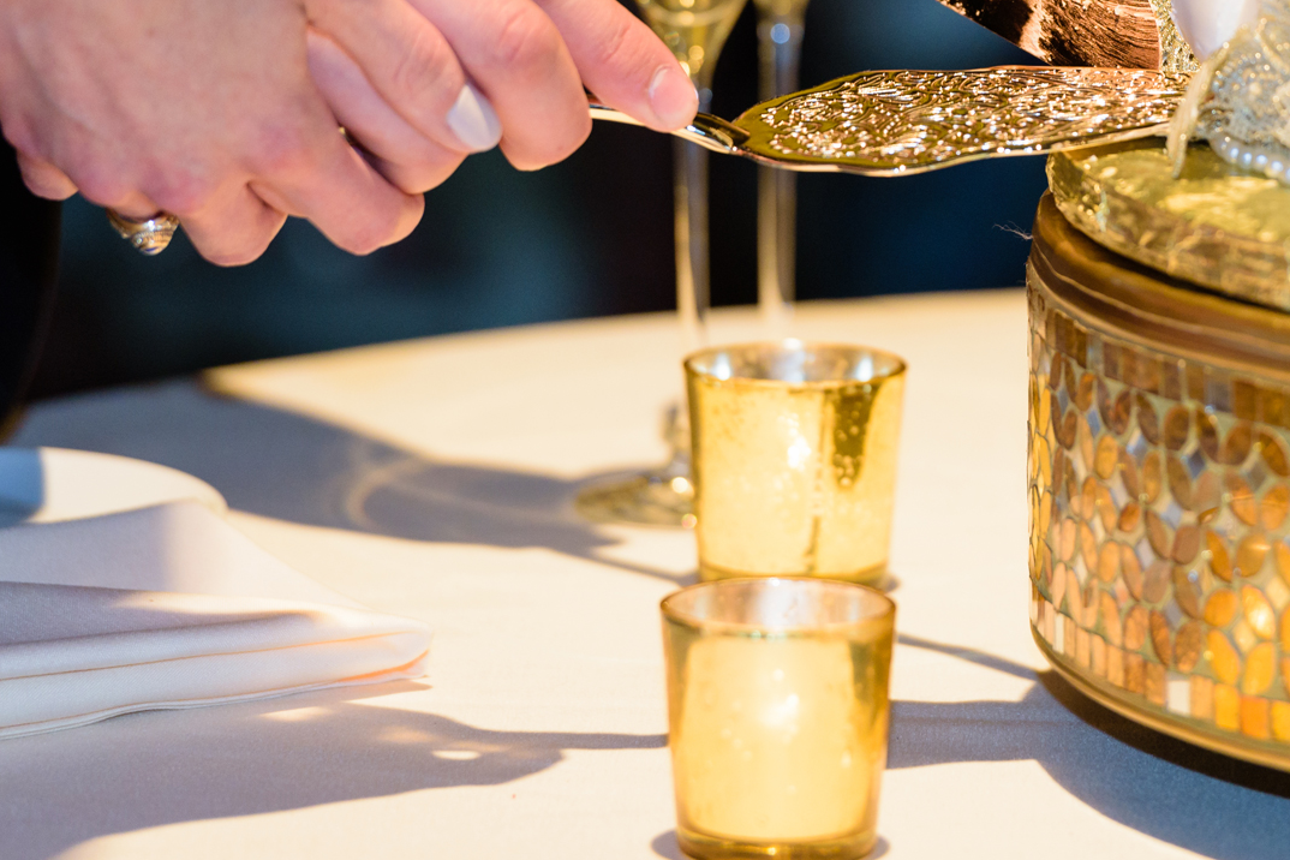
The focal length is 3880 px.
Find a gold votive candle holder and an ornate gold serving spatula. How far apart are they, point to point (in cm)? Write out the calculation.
Gold votive candle holder: at (794, 460), depth ≈ 87.3 cm
Ornate gold serving spatula: at (941, 117), depth ≈ 81.4 cm
Difference across the image ≈ 8.5 cm
Depth difference = 87.3 - 81.4 = 5.9 cm
Total distance = √(difference across the image² + depth difference²) = √(8.5² + 5.9²) = 10.3 cm
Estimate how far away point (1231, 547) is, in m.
0.734
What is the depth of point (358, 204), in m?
0.849
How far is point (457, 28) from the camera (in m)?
0.830
